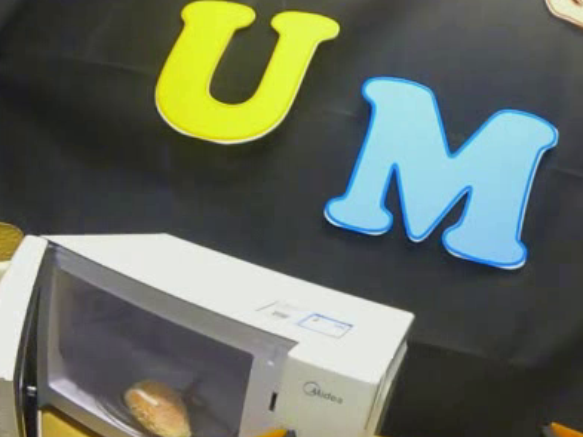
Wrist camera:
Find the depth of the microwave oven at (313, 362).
Approx. 343 millimetres
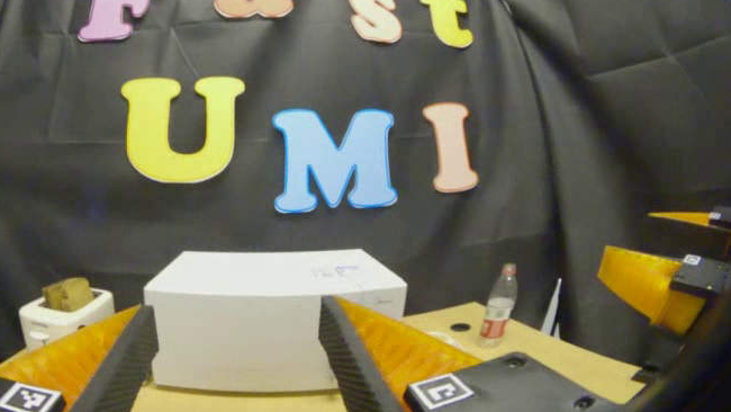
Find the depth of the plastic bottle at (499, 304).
Approx. 773 millimetres
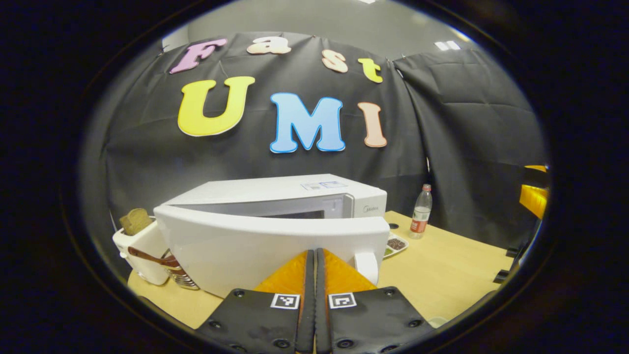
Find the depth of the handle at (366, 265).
Approx. 118 millimetres
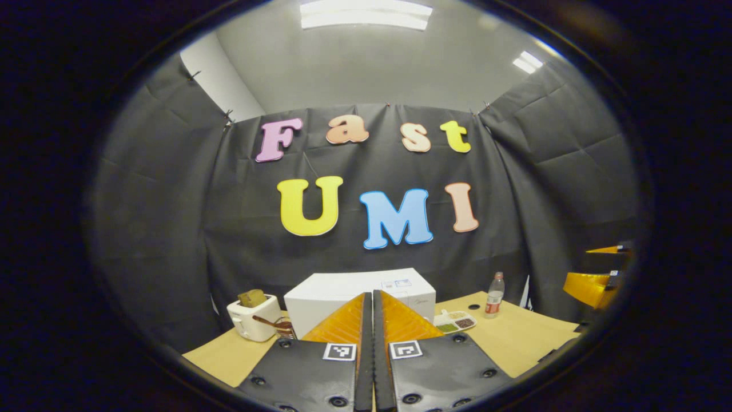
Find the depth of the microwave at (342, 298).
Approx. 440 millimetres
